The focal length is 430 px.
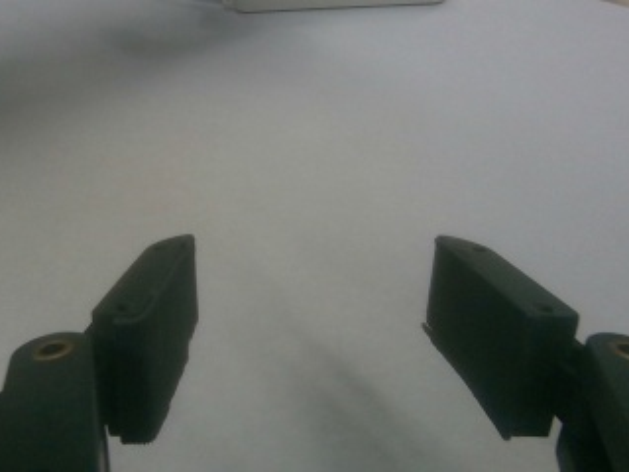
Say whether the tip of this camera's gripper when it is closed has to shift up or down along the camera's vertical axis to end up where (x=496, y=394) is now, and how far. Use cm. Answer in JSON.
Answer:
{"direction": "down", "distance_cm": 2.2}

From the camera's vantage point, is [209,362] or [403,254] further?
[403,254]

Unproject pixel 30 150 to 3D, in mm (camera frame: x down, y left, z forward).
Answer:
(-46, 151, 213)

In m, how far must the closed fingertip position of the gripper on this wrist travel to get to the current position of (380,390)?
0.06

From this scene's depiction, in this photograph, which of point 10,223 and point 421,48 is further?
point 421,48

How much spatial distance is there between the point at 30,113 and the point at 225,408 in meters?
0.21

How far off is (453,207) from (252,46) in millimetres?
182

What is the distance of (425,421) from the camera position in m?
0.14

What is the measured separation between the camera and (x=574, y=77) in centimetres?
27.1

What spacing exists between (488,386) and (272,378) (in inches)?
3.06

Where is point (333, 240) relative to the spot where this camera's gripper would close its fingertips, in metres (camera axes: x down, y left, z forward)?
(-0.004, -0.009, 0.068)

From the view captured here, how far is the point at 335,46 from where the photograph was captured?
11.43 inches

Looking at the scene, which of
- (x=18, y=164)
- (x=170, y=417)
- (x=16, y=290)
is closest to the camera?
(x=170, y=417)

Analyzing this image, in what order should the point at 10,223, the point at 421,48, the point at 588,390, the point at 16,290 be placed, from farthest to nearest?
the point at 421,48 > the point at 10,223 > the point at 16,290 > the point at 588,390

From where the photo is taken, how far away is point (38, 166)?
0.20m

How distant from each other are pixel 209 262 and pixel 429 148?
12.6 cm

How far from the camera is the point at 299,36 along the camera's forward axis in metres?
0.30

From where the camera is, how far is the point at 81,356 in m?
0.06

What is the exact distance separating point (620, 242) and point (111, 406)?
201 millimetres

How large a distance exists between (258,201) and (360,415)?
0.10m

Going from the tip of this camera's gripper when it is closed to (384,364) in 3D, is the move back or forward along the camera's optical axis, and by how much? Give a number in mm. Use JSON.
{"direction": "forward", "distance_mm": 34}

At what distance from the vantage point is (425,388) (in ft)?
0.47

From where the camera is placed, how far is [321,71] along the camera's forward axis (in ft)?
0.88

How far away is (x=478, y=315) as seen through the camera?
0.08 m

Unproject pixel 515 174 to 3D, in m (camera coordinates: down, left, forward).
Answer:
(-0.030, -0.095, 0.213)

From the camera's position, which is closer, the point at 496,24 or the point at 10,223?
the point at 10,223

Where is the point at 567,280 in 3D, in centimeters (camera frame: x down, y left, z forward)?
(1.7, -9.6, 17.3)
